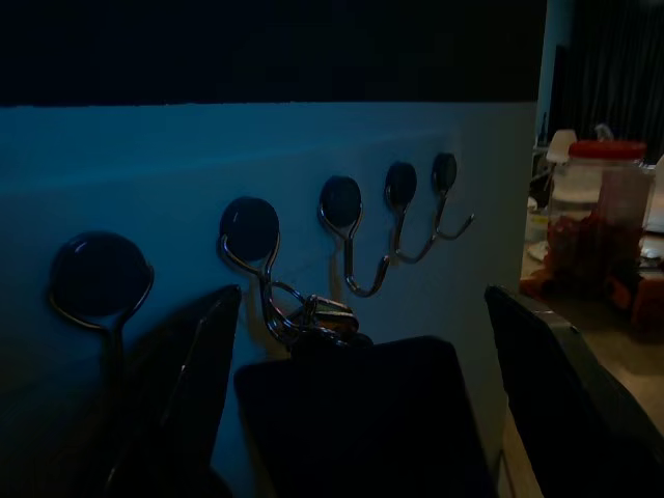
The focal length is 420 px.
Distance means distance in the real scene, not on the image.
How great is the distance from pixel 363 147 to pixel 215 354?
0.104 m

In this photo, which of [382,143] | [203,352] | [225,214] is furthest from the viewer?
[382,143]

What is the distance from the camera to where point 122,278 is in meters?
0.091

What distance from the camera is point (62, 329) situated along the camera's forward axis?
0.087 m

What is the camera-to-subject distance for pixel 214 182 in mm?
110

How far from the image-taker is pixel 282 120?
0.127m

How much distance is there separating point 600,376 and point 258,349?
0.089m

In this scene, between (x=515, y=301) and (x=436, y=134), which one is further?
(x=436, y=134)

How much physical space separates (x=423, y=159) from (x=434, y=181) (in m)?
0.017

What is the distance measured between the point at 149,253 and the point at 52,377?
0.033 m

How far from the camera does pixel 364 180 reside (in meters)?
0.166

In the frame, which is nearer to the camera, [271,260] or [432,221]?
[271,260]

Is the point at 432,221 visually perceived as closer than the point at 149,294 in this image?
No

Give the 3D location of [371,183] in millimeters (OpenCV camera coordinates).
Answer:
(16, -28, 170)

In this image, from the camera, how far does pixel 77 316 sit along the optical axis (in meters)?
0.087

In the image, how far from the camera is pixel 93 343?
0.300 feet

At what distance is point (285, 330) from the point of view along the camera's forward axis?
11.8 centimetres

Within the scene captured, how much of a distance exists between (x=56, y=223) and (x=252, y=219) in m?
0.048

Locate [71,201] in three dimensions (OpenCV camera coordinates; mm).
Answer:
(-54, -10, 85)

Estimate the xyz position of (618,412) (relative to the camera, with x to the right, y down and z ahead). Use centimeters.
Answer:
(4.6, 2.6, 6.6)

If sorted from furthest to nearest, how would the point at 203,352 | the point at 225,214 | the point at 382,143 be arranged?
the point at 382,143 → the point at 225,214 → the point at 203,352

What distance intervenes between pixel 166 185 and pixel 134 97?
0.021m

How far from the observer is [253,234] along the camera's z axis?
117 millimetres
